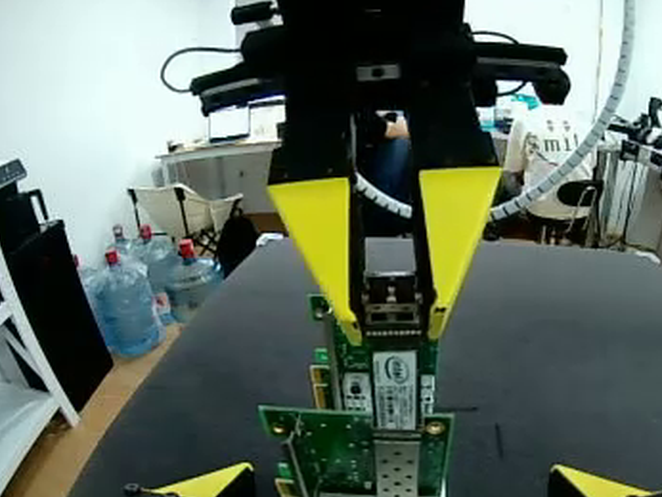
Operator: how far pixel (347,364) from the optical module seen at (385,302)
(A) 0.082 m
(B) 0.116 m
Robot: B
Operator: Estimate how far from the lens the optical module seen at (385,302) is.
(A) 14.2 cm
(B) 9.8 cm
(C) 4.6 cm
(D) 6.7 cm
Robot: B
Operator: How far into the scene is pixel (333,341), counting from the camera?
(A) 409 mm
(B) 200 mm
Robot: B
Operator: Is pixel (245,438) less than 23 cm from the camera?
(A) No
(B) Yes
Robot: A
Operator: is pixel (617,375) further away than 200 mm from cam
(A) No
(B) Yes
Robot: B
